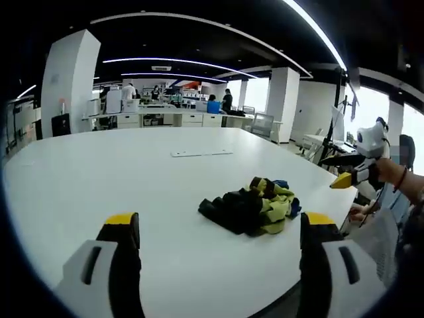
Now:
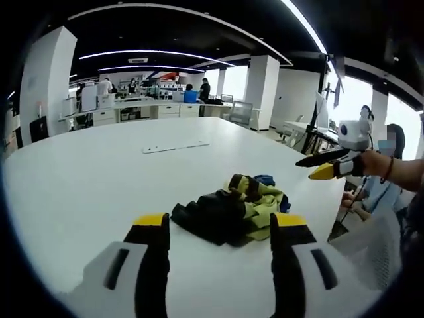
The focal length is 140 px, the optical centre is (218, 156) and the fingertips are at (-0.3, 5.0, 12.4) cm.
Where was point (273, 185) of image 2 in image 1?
[287, 188]
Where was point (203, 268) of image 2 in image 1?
[222, 253]
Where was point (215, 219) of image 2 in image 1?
[237, 211]
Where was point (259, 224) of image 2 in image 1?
[272, 219]
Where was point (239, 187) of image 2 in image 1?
[258, 186]
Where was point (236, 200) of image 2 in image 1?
[255, 196]
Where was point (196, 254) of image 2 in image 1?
[217, 240]
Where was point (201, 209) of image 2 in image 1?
[225, 204]
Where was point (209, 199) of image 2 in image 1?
[233, 195]
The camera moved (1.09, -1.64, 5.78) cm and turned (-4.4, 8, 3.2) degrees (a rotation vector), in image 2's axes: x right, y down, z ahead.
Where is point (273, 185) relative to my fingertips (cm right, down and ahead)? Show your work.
In image 1: (287, 188)
Lens distortion: too large to triangulate
Depth by eye ≈ 29.7 cm
Right of the camera ≈ 12.5 cm
Down from the camera ≈ 6.5 cm
From the fingertips = (right, down, depth) - fingertips = (12.5, 6.5, 29.7) - (-0.3, 5.0, 12.4) = (12.8, 1.5, 17.3) cm
Would the fingertips close on that exact spot? no
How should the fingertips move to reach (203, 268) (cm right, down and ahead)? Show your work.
In image 1: (222, 253)
Lens distortion: too large to triangulate
Depth by eye ≈ 16.8 cm
Right of the camera ≈ -2.4 cm
Down from the camera ≈ 17.8 cm
From the fingertips = (right, down, depth) - fingertips = (-2.4, 17.8, 16.8) - (-0.3, 5.0, 12.4) = (-2.1, 12.8, 4.4) cm
Would the fingertips close on that exact spot? no
